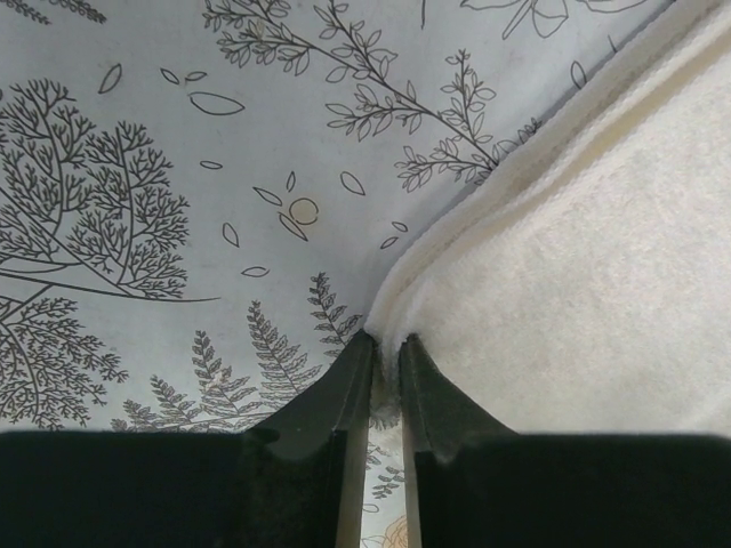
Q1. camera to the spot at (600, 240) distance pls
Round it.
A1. 13 centimetres

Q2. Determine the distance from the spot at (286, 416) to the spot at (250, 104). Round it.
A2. 7 centimetres

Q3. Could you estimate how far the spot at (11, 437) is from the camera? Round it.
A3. 4 centimetres

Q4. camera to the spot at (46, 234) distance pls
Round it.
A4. 12 centimetres

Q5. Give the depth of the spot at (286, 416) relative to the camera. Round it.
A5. 9 centimetres

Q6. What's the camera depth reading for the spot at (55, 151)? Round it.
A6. 11 centimetres

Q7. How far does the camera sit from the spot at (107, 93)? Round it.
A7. 11 centimetres

